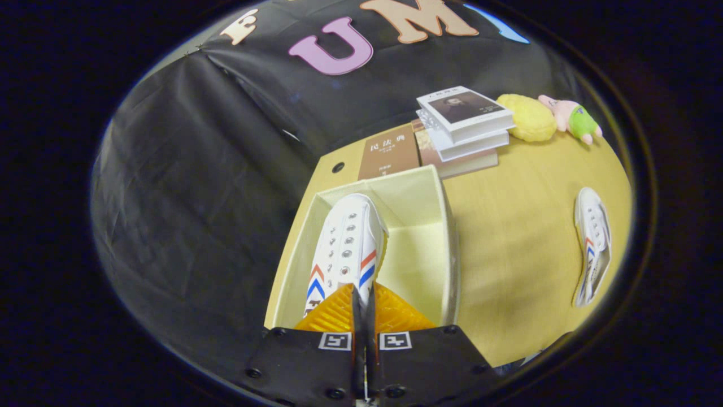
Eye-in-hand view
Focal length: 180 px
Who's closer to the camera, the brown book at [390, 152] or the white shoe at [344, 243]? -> the white shoe
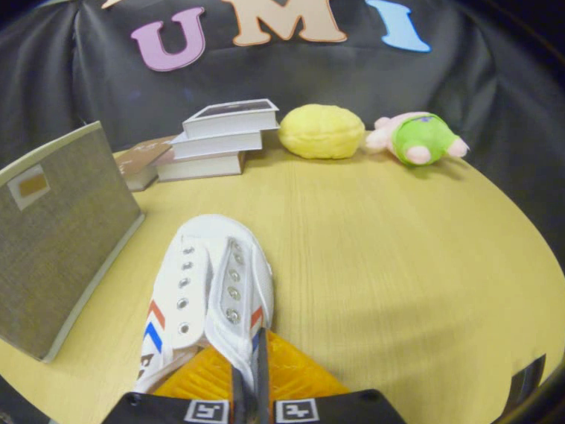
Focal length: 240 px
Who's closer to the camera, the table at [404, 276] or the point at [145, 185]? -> the table at [404, 276]
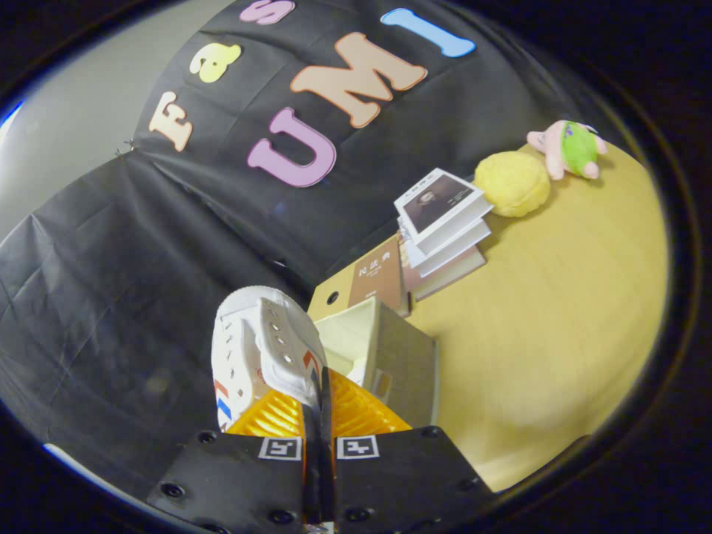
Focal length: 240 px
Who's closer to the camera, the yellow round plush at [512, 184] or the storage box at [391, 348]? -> the storage box
